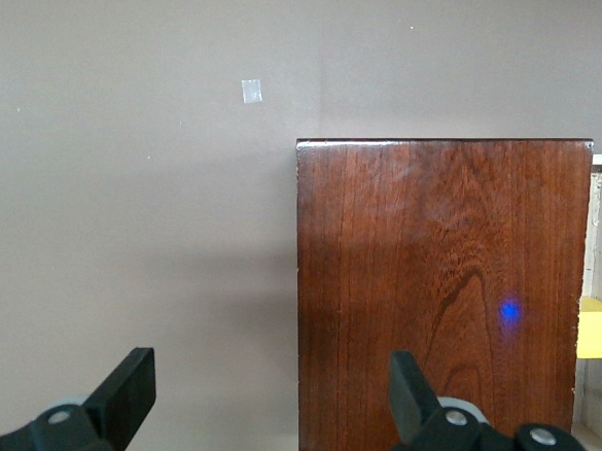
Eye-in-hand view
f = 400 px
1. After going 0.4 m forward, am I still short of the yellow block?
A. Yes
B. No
B. No
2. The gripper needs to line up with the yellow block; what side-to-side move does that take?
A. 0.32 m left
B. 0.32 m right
B. 0.32 m right
